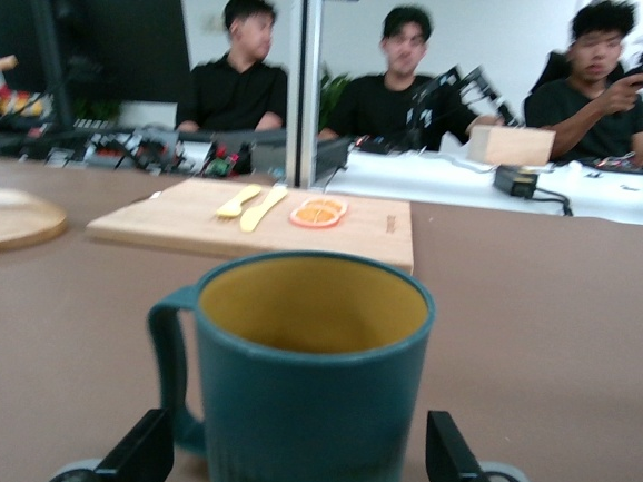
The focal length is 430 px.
(1) Which horizontal and vertical shift centers the end effector on the cup at column 312, row 336?
Options: right by 4 mm, up by 32 mm | right by 4 mm, down by 32 mm
Solution: right by 4 mm, up by 32 mm
